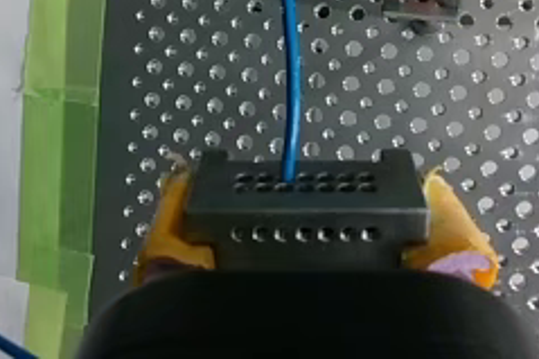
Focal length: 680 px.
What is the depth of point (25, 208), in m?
0.432
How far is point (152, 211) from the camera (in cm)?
41.2
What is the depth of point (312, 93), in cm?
39.2
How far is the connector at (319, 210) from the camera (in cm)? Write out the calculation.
Real span ~ 4.1 cm
Endpoints: (185, 212), (427, 209)
Span in pixels = sqrt((427 - 185)**2 + (212 - 209)**2) = 242 px
Distance = focal length * real span / span in pixels = 680 * 4.1 / 242 = 11.5 cm
